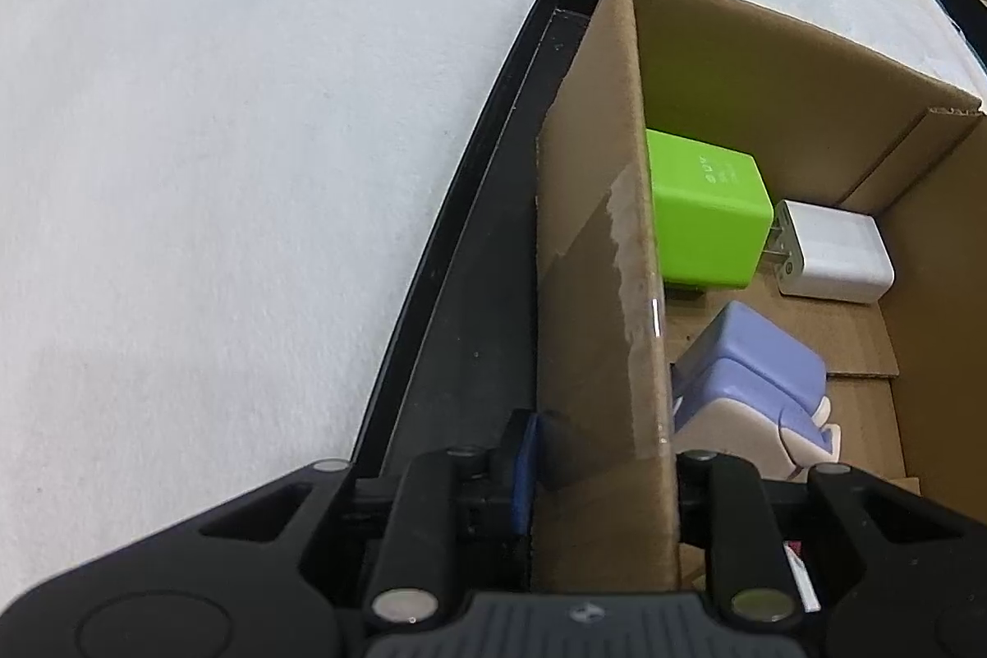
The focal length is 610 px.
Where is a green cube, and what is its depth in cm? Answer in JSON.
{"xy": [712, 202], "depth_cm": 18.5}
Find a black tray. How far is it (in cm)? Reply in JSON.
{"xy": [461, 354], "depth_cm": 20.0}
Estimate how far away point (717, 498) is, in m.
0.085
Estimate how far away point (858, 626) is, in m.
0.053
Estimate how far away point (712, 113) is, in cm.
20.3
